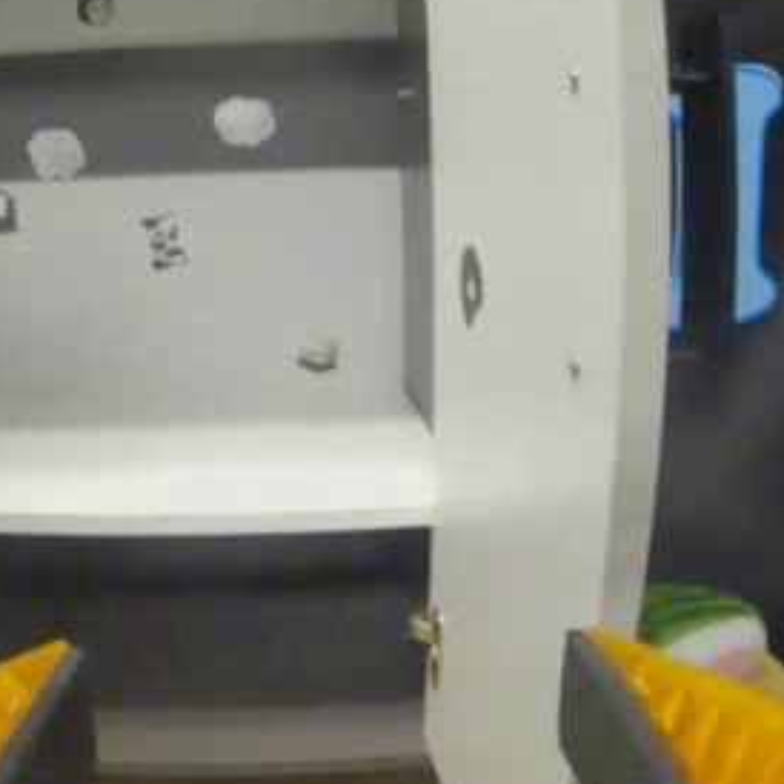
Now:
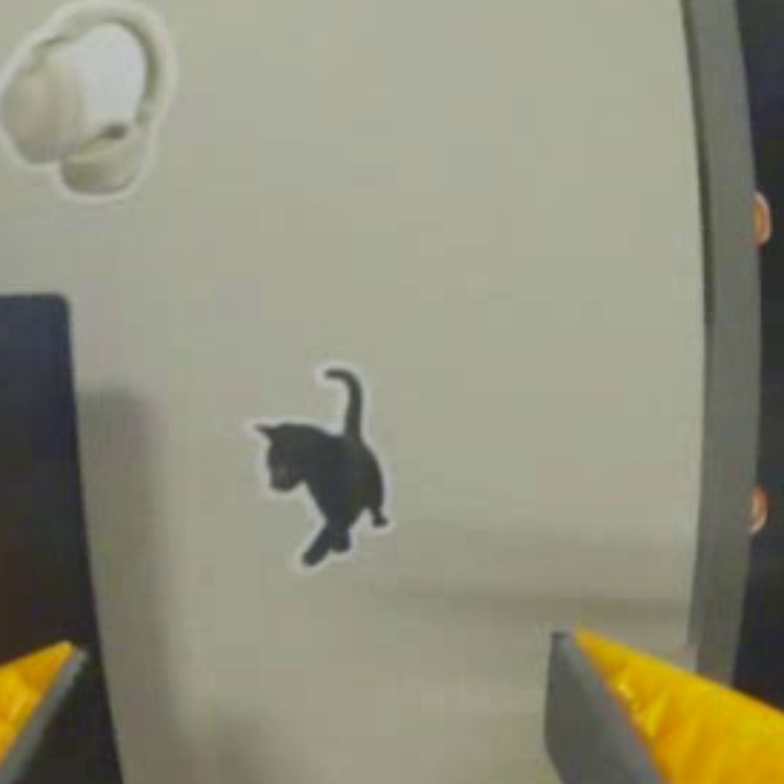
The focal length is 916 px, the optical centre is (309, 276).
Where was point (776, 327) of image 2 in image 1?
hidden
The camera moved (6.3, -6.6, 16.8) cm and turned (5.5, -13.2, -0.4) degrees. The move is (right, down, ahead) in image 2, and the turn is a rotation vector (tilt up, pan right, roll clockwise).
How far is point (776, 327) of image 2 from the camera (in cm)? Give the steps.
In image 1: hidden, so can't triangulate
Depth ≈ 63.5 cm
